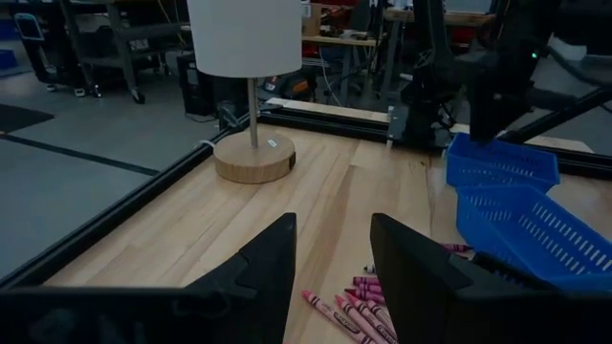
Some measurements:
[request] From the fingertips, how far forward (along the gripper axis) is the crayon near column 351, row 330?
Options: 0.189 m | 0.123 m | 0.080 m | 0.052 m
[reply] 0.123 m
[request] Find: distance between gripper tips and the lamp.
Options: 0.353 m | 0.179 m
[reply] 0.353 m
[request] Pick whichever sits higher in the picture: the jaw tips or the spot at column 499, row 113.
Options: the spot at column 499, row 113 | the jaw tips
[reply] the spot at column 499, row 113
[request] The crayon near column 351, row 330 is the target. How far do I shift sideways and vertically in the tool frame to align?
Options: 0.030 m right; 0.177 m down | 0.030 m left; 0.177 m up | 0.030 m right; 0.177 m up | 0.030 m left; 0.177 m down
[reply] 0.030 m right; 0.177 m down
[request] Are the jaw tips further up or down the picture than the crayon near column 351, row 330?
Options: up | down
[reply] up
